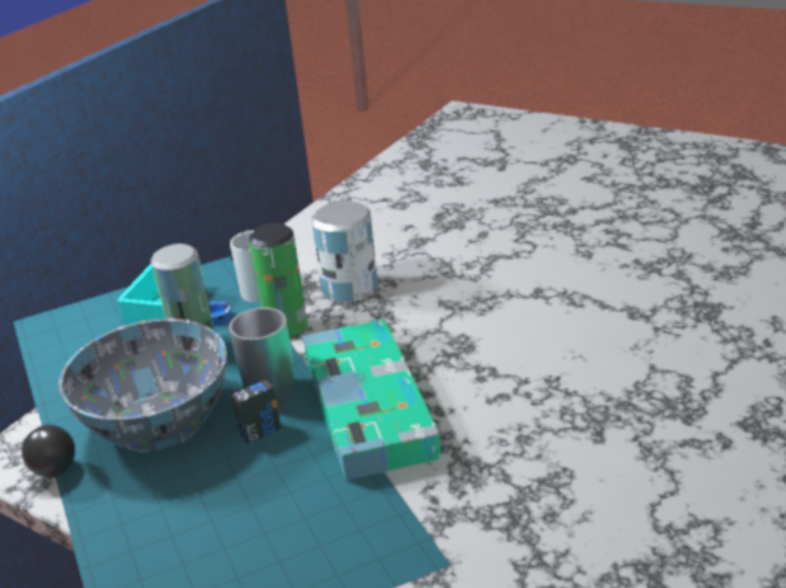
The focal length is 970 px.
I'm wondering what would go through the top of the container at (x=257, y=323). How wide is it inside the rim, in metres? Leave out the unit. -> 0.056
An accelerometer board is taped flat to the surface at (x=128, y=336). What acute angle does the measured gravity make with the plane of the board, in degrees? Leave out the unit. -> 13
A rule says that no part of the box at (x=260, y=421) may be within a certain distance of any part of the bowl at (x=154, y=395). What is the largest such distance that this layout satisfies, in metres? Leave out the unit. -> 0.017
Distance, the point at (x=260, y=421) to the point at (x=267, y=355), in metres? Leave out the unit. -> 0.070
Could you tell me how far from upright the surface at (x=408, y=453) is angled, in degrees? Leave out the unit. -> 0
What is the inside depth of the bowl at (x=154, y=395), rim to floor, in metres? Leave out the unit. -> 0.074
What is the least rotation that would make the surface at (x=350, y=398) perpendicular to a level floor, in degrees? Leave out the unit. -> 90
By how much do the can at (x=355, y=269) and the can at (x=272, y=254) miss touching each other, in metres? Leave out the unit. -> 0.047
